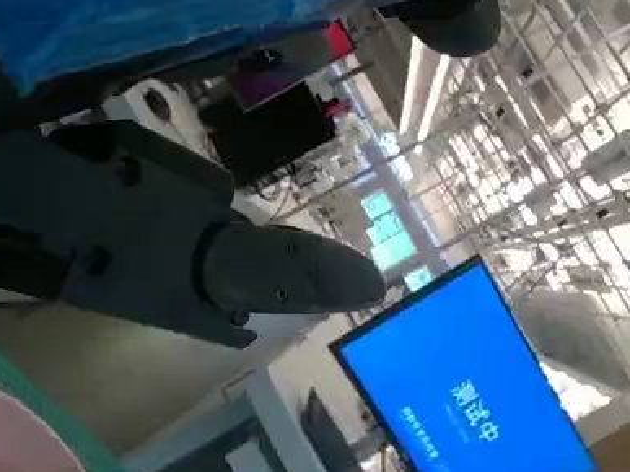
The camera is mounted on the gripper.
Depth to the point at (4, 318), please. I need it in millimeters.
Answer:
1690 mm, roughly.
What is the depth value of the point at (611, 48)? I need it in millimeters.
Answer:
The point at (611, 48) sits about 3927 mm away.
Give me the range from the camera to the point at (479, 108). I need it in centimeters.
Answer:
Roughly 546.1 cm.
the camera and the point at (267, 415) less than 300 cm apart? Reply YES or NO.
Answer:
YES
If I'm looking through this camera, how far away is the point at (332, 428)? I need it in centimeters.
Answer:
Roughly 124.6 cm.
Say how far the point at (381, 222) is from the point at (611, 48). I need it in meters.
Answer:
Just about 2.165 m.
